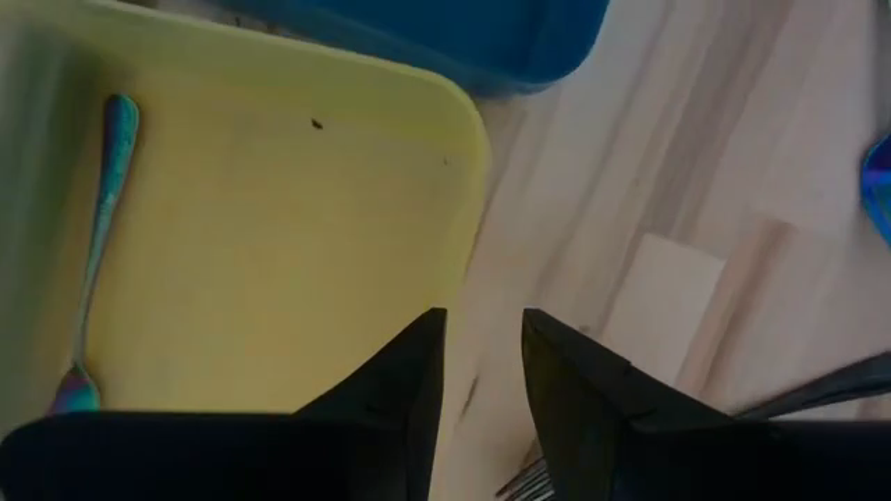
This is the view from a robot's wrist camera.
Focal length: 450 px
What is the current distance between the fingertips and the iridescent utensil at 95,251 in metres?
about 0.194m
